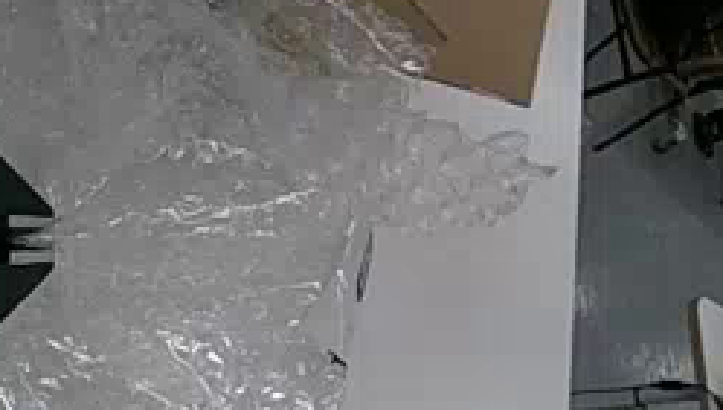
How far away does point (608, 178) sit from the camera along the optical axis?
250.5cm

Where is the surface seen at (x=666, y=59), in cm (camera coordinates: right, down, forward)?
(91.1, -43.6, 200.5)

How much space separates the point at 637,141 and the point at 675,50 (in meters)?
0.807

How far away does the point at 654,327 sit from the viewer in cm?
241.9

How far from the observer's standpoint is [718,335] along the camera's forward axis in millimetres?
977

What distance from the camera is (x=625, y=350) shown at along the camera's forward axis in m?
2.240

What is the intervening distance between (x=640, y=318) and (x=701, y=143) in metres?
1.236

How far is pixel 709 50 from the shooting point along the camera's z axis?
2.077m

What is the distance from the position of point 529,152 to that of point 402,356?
10.00 inches

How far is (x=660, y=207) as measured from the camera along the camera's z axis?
2731mm

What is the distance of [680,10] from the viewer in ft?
6.315

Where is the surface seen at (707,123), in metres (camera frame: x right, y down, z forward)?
(1.636, -0.384, 3.174)

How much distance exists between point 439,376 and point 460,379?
0.019m

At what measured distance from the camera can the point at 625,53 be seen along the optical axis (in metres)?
1.919

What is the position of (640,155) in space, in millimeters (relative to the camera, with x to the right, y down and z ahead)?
(1143, -201, 2729)

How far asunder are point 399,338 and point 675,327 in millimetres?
2448

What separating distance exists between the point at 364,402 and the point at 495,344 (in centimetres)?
13.3

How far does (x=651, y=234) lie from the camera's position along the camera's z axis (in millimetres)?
2613
